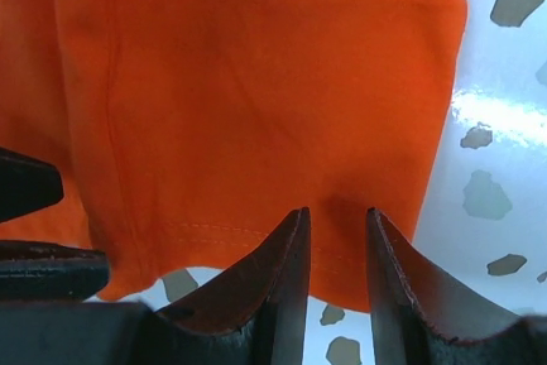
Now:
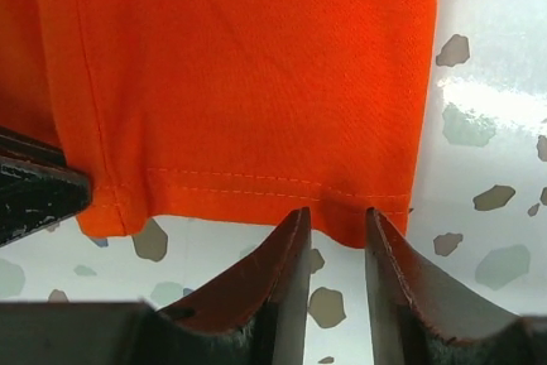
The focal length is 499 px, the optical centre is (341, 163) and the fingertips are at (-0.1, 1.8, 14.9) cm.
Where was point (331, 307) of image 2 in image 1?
[348, 354]
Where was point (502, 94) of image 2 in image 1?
[519, 174]
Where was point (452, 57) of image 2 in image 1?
[476, 141]
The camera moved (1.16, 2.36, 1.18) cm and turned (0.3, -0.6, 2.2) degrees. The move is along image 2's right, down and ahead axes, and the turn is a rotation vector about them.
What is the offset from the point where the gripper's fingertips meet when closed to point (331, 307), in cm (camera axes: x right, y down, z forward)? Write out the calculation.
Match in image 1: (348, 354)
Lens distortion: small
Without the rotation = (348, 354) rotated by (-0.3, 0.6, -2.2) degrees = (361, 357)
Disparity in y = 357 − 307 = 50 px
Pixels from centre = 357 − 163 = 194 px
Depth = (focal length × move down − pixels from centre × move ahead) ÷ disparity = (499 × 2.36 − 194 × 1.18) ÷ 50 = (1177.64 − 228.92) ÷ 50 = 948.72 ÷ 50 = 19.0 cm
Right of the camera = (x − centre x) × depth ÷ focal length = (331 − 341) × 19.0 ÷ 499 = -0.4 cm
Down from the camera = (y − centre y) × depth ÷ focal length = (307 − 163) × 19.0 ÷ 499 = 5.5 cm
Offset = (right, down, depth) − fingertips = (-0.4, 5.5, 19.0) − (-0.1, 1.8, 14.9) = (-0.3, 3.7, 4.1) cm
Between the fingers? no
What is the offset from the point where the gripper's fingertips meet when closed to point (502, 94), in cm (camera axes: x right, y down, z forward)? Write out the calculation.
Match in image 1: (519, 174)
Lens distortion: small
Without the rotation = (519, 174) rotated by (-0.3, 0.6, -2.2) degrees = (525, 170)
Disparity in y = 170 − 94 = 76 px
Pixels from centre = 170 − 163 = 7 px
Depth = (focal length × move down − pixels from centre × move ahead) ÷ disparity = (499 × 2.36 − 7 × 1.18) ÷ 76 = (1177.64 − 8.26) ÷ 76 = 1169.38 ÷ 76 = 15.4 cm
Right of the camera = (x − centre x) × depth ÷ focal length = (502 − 341) × 15.4 ÷ 499 = 5.0 cm
Down from the camera = (y − centre y) × depth ÷ focal length = (94 − 163) × 15.4 ÷ 499 = -2.1 cm
Offset = (right, down, depth) − fingertips = (5.0, -2.1, 15.4) − (-0.1, 1.8, 14.9) = (5.1, -3.9, 0.5) cm
Between the fingers? no
